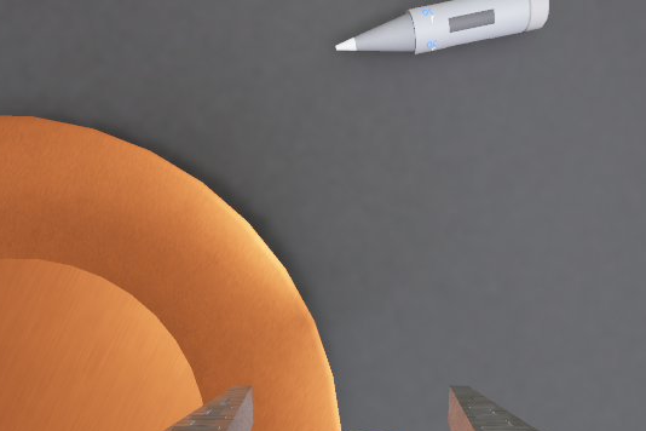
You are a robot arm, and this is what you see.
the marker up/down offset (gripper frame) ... 11cm up
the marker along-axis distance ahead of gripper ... 9cm
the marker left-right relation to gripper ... right
